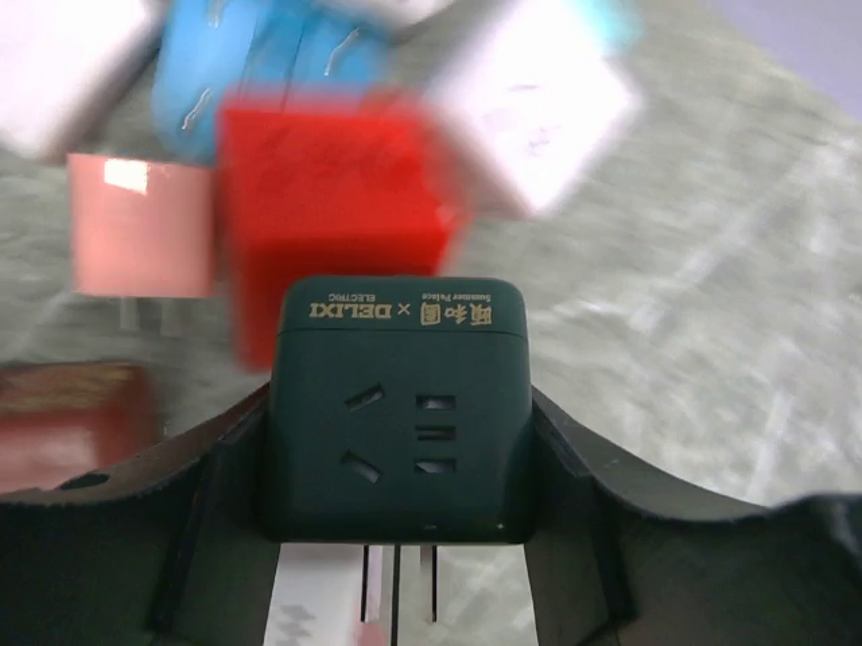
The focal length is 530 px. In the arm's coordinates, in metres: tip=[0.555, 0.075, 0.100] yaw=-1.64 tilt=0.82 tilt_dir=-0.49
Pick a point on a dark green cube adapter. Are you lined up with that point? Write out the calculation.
Dark green cube adapter: pixel (399, 404)
Spot straight below the gripper: (408, 389)
Error right in the picture ~ -0.017 m
Error up in the picture ~ 0.008 m (measured parallel to the ground, though from here the point appears below the landing spot)
Picture right, in the arm's axes = (cos(yaw), sin(yaw)) = (cos(-1.64), sin(-1.64)) = (-0.069, -0.998)
Picture up, in the arm's axes = (-sin(yaw), cos(yaw)) = (0.998, -0.069)
Move = error right * picture right + error up * picture up = -0.017 * (-0.069, -0.998) + 0.008 * (0.998, -0.069) = (0.009, 0.016) m
New position = tip + move = (0.555, 0.075) + (0.009, 0.016) = (0.564, 0.091) m
Length of the move = sqrt(0.009**2 + 0.016**2) = 0.018 m
Lined up (within 0.02 m)? 0.018 < 0.02, so yes
